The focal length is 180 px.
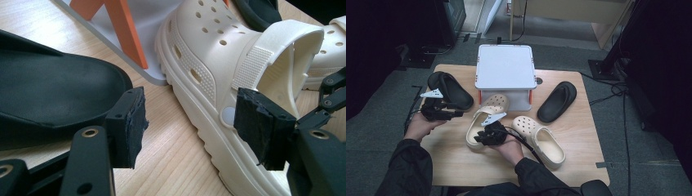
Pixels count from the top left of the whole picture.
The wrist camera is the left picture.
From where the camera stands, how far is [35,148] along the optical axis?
0.151m

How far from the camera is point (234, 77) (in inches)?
6.17

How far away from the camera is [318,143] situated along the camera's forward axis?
60 mm

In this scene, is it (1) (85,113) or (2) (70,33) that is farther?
(2) (70,33)

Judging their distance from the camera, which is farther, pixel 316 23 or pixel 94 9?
pixel 316 23

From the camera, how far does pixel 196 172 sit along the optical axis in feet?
0.582

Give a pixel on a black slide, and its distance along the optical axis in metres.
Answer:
(52, 89), 0.159 metres

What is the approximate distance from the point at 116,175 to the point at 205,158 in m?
0.090

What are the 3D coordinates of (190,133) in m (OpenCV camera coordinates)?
(0.019, 0.040, 0.199)

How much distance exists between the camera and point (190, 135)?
198 mm

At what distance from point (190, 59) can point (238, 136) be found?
0.089m

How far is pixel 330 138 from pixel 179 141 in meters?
0.140

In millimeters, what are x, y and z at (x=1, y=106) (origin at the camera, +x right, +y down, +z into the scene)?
(-135, 7, 139)

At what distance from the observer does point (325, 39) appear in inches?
10.30

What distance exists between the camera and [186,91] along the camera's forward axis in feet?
0.619

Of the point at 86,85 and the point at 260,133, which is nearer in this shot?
the point at 260,133

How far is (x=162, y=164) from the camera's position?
17.3cm

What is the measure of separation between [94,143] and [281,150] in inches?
2.94
